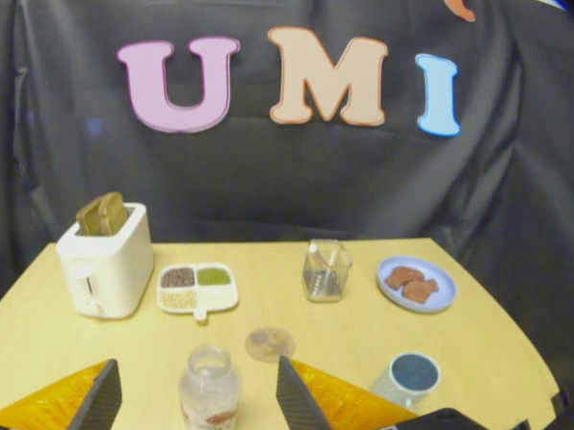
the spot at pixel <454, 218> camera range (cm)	105.1
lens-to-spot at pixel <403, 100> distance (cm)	86.7
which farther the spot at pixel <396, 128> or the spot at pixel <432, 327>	spot at pixel <396, 128>
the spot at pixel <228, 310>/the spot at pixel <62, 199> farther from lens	spot at pixel <62, 199>
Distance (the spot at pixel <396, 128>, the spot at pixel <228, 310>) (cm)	76.0
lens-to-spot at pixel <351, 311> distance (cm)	58.1
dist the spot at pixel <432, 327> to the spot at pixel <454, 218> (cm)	64.6
